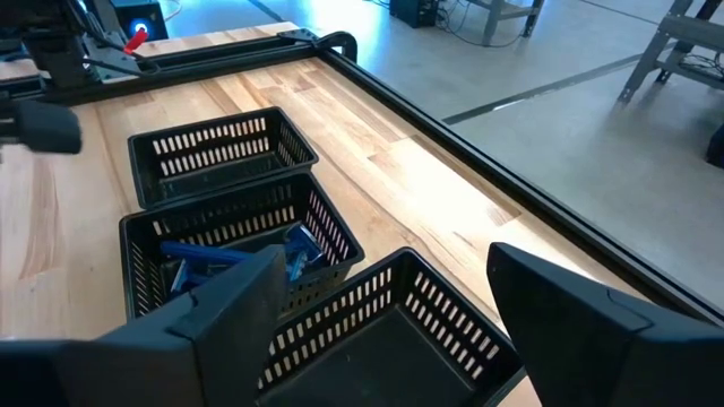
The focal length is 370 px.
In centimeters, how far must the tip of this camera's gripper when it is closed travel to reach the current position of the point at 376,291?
16.5

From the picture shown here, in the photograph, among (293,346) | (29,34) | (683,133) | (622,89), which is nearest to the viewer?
(293,346)

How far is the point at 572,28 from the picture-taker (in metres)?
3.56

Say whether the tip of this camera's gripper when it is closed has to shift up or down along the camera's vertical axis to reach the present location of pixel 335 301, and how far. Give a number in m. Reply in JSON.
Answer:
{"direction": "down", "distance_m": 0.048}

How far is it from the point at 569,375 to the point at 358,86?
550 millimetres

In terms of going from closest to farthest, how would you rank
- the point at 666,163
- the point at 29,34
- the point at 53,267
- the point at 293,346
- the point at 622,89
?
1. the point at 293,346
2. the point at 53,267
3. the point at 29,34
4. the point at 666,163
5. the point at 622,89

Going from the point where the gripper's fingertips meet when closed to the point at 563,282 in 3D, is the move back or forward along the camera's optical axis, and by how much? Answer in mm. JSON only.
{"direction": "back", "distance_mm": 32}

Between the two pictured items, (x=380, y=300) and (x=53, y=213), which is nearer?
(x=380, y=300)

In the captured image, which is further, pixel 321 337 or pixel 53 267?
pixel 53 267

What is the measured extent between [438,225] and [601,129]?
2343 millimetres

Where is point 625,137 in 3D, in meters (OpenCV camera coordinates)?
(1.556, -0.374, 2.144)

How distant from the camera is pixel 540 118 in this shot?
7.402 feet

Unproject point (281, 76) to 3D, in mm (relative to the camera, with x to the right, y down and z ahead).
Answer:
(-127, -199, 588)

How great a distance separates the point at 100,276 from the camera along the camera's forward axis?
29.9cm

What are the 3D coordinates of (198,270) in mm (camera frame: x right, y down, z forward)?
(-130, 56, 294)

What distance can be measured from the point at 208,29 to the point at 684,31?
3.19 metres

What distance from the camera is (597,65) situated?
292.5 centimetres

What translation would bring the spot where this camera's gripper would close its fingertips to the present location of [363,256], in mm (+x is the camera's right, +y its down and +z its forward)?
(-8, 21, 156)

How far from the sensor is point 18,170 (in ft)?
1.27

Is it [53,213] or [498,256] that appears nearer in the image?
[498,256]

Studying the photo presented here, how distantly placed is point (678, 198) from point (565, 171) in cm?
51.9

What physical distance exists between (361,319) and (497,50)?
10.721 ft

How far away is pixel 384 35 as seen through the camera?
10.289 feet

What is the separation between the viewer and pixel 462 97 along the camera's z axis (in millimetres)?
2378

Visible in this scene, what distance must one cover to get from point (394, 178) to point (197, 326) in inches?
14.39

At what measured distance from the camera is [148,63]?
534 mm

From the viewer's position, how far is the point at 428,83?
2521 mm
